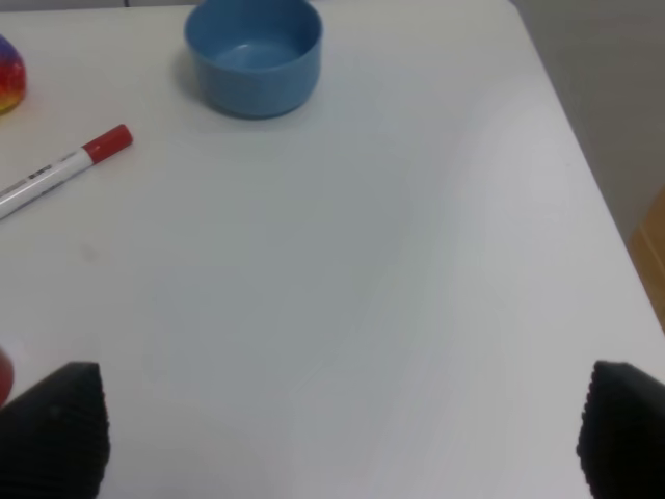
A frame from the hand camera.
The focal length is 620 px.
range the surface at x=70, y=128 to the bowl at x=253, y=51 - 17.2 cm
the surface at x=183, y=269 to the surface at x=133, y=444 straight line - 12.2 cm
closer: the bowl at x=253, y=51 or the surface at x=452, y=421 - the surface at x=452, y=421
